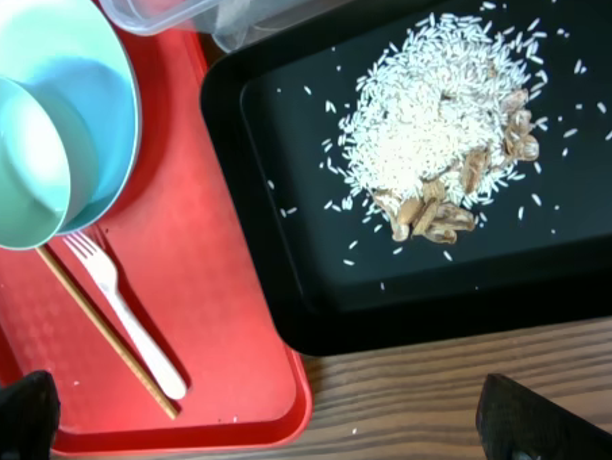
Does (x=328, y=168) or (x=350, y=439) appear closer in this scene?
(x=328, y=168)

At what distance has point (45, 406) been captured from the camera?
0.09m

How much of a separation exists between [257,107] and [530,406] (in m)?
0.24

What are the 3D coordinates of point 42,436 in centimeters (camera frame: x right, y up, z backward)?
(-5.4, -4.2, -8.4)

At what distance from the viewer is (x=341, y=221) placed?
0.29m

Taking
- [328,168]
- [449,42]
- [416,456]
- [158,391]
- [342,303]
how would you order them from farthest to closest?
[158,391]
[416,456]
[342,303]
[328,168]
[449,42]

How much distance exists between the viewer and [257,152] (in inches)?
11.28

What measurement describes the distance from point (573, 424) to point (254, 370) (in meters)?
0.28

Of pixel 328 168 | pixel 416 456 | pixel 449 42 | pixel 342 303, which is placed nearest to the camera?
pixel 449 42

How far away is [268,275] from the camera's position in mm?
278

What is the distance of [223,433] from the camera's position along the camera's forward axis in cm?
35.0

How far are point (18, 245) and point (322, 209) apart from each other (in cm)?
21.9

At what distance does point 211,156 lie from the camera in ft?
0.97

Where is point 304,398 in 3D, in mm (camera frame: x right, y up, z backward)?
(-1, -122, -318)

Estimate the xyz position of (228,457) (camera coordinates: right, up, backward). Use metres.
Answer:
(-0.066, -0.195, -0.367)

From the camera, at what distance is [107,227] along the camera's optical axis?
12.93 inches

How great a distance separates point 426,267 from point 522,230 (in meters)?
0.06

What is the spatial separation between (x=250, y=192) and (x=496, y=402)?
20.7 cm

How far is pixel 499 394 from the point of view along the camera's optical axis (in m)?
0.09

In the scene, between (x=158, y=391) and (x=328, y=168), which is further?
(x=158, y=391)

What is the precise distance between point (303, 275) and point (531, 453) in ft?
0.75

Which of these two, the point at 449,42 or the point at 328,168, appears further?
the point at 328,168

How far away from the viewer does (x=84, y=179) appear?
284 millimetres
